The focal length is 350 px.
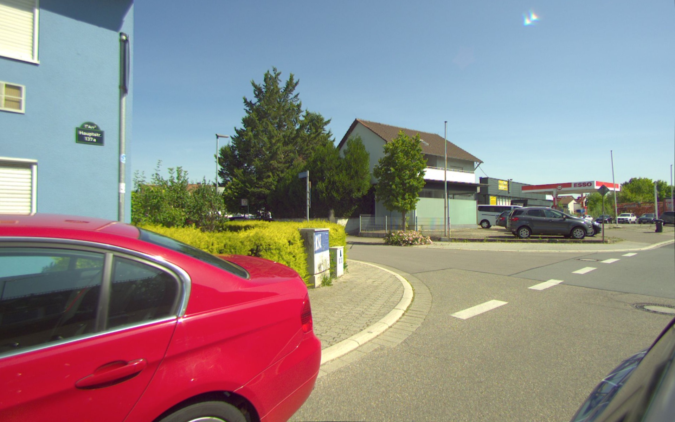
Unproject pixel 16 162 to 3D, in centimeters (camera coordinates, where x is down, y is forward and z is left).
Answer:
(-66, 542, 492)

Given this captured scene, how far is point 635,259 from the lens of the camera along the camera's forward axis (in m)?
11.1

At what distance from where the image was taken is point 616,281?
7602mm

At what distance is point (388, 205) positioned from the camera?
1836 centimetres

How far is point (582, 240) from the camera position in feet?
57.7

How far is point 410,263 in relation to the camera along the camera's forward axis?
1009 cm

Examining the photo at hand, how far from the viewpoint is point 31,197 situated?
18.3 ft

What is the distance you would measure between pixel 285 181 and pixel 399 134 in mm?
14810

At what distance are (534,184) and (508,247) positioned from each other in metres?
32.5

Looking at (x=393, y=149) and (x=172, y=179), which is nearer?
(x=172, y=179)

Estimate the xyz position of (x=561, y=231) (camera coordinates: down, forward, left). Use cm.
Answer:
(122, 1815, -1188)

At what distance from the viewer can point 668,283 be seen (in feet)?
24.7

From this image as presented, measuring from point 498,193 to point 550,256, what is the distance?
128ft

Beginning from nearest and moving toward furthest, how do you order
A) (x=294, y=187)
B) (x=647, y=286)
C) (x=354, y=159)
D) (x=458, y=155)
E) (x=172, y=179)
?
(x=647, y=286)
(x=172, y=179)
(x=354, y=159)
(x=294, y=187)
(x=458, y=155)

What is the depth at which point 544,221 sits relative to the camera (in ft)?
60.1

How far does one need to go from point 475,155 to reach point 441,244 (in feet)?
72.3

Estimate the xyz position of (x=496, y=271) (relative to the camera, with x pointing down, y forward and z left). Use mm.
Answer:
(1589, 8927, -4195)

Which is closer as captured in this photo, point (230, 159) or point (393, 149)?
point (393, 149)

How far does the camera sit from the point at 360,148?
28.5 metres

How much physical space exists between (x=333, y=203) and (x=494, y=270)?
1877 cm

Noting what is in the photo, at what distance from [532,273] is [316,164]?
2094 cm

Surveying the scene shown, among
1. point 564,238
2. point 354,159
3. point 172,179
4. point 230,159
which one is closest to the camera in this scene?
point 172,179

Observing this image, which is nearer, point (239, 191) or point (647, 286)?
point (647, 286)
